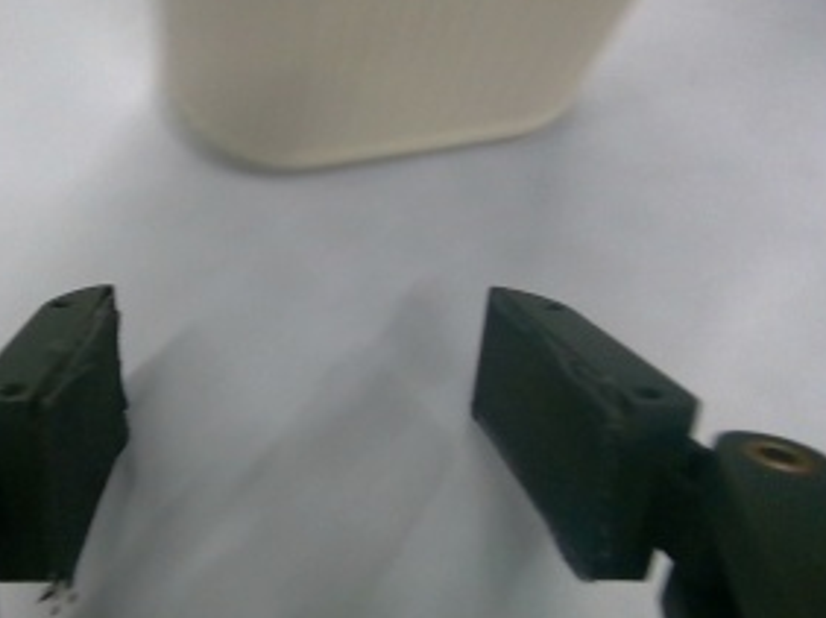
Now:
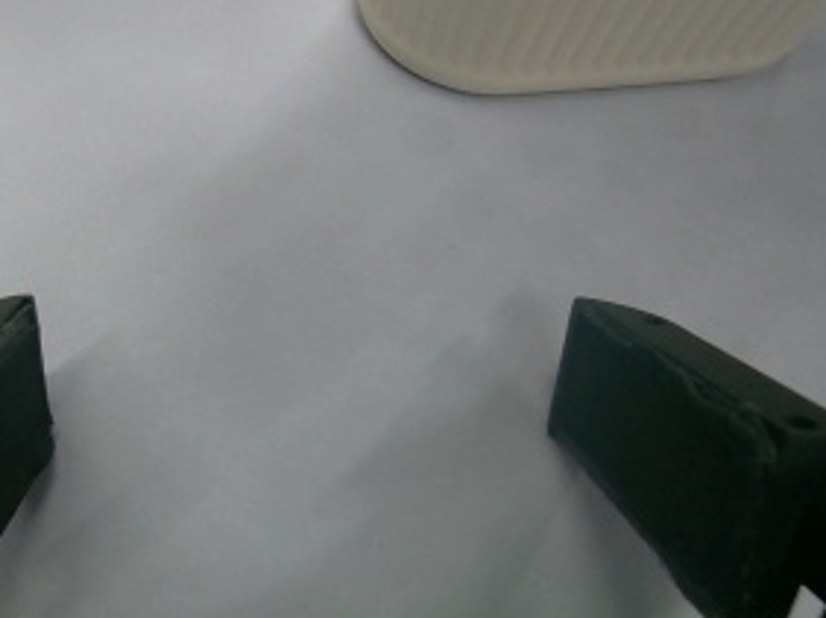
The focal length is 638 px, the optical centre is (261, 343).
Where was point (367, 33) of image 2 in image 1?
[174, 114]
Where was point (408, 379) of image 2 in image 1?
[212, 475]
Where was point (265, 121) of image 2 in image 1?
[70, 216]
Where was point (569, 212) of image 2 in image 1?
[369, 285]
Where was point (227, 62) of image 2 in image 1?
[32, 156]
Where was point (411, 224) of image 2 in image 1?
[216, 312]
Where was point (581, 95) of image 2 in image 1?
[382, 162]
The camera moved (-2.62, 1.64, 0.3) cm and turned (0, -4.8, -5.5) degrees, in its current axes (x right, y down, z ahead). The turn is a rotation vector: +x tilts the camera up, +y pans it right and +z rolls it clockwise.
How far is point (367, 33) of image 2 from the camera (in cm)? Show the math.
Same point in image 1: (174, 114)
Lens distortion: small
With the camera's turn undone = (174, 114) rotated by (0, 4.8, 5.5) degrees = (250, 111)
Disparity in x = 250 - 367 = -117 px
Pixels from centre = 250 - 261 = -11 px
Depth = (focal length · move right - pixels from centre · move ahead) / disparity = (638 · (-2.62) - (-11) · 0.3) / (-117) = (-1671.56 - (-3.3)) / (-117) = -1668.26 / (-117) = 14.3 cm
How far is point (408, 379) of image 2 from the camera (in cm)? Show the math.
Same point in image 1: (212, 475)
Lens distortion: small
With the camera's turn undone = (212, 475) rotated by (0, 4.8, 5.5) degrees = (253, 472)
Disparity in x = 253 - 408 = -155 px
Pixels from centre = 253 - 261 = -8 px
Depth = (focal length · move right - pixels from centre · move ahead) / disparity = (638 · (-2.62) - (-8) · 0.3) / (-155) = (-1671.56 - (-2.4)) / (-155) = -1669.16 / (-155) = 10.8 cm
